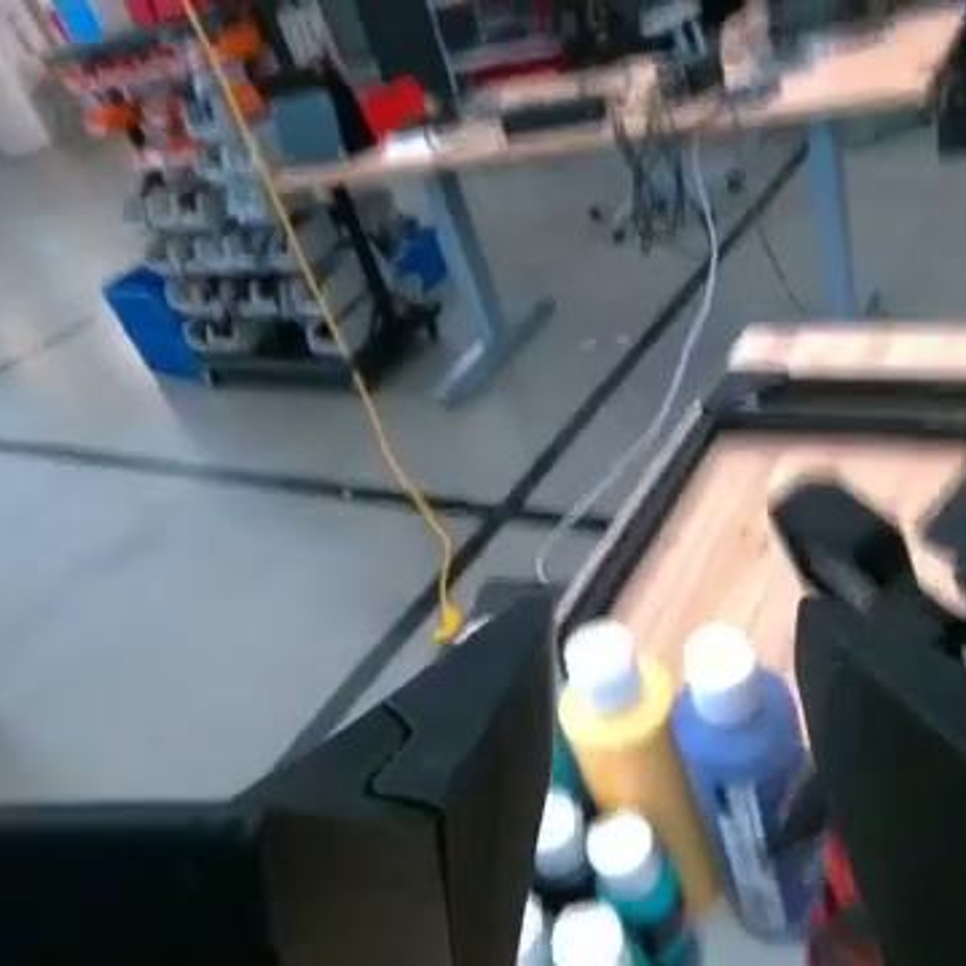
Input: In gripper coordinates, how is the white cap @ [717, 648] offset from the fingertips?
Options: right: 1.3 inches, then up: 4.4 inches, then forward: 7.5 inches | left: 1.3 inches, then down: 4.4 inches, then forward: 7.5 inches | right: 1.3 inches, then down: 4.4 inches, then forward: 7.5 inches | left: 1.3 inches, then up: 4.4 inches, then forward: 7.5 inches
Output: right: 1.3 inches, then down: 4.4 inches, then forward: 7.5 inches
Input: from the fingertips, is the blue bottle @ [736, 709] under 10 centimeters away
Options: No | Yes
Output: No
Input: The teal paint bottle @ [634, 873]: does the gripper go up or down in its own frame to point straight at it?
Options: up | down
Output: down
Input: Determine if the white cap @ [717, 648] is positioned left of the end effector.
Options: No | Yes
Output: No
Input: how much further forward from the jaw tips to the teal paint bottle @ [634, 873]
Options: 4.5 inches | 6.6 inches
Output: 6.6 inches
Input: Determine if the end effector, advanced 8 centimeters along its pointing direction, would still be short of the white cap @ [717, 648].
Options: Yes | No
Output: Yes
